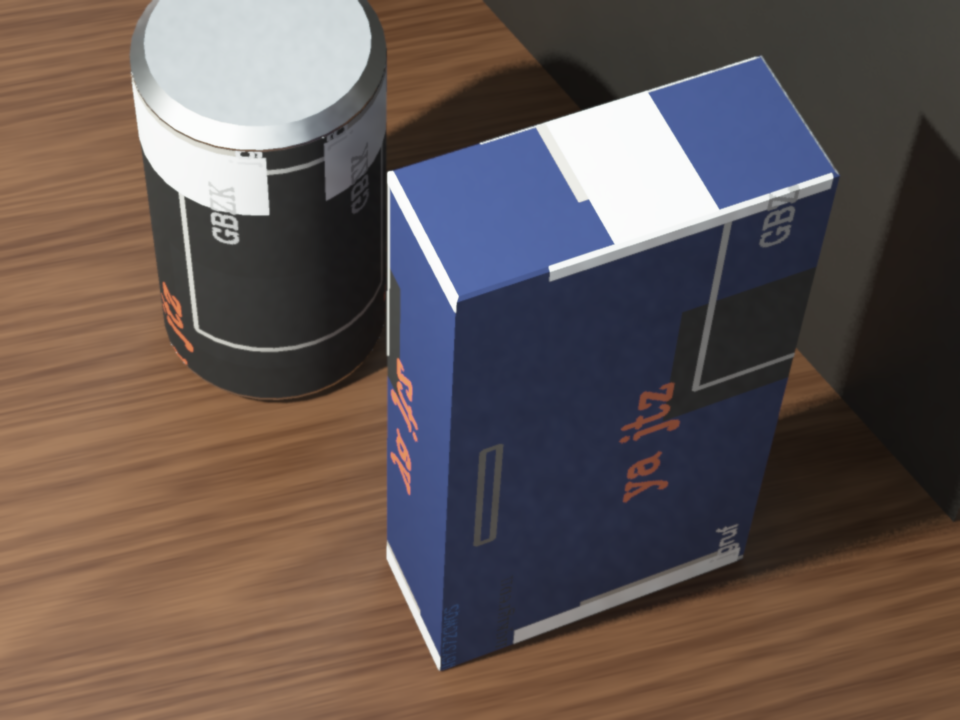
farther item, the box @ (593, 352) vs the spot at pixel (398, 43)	The spot at pixel (398, 43)
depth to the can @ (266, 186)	0.602 m
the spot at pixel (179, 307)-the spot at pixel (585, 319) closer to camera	The spot at pixel (585, 319)
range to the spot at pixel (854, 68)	0.607 m
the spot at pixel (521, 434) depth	0.555 m
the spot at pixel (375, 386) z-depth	0.693 m
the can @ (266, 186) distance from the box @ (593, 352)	0.111 m
